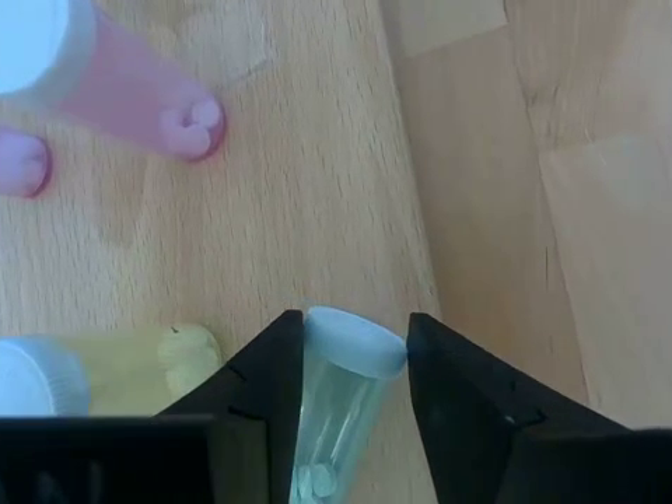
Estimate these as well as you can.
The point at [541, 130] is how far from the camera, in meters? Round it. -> around 0.16 meters
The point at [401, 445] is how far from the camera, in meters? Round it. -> around 0.12 meters
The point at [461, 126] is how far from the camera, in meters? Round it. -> around 0.17 meters
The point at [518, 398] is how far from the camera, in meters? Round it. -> around 0.06 meters
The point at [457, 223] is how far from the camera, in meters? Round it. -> around 0.16 meters
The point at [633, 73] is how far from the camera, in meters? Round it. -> around 0.15 meters
